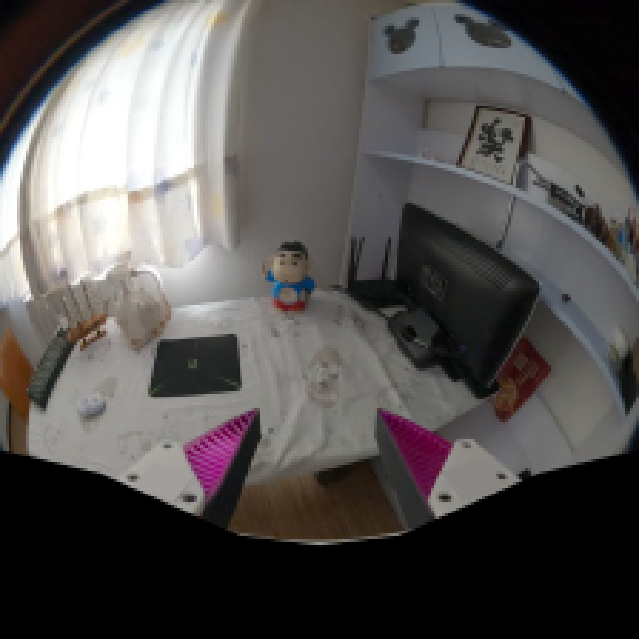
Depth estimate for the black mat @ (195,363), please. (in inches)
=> 23.6 in
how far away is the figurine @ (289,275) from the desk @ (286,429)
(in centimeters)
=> 42.5 cm
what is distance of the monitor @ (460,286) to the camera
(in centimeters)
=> 54.5 cm
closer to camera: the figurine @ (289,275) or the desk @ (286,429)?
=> The desk
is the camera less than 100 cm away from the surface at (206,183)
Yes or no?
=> Yes
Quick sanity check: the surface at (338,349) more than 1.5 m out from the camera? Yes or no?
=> No
